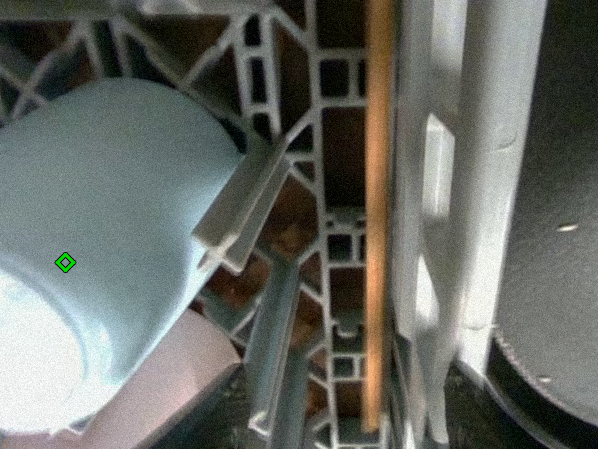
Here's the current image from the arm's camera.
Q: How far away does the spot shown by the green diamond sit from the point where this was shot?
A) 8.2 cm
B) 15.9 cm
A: A
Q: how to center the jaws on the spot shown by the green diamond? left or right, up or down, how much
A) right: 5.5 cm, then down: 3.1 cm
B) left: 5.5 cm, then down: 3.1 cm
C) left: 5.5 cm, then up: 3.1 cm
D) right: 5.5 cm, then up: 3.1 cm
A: C
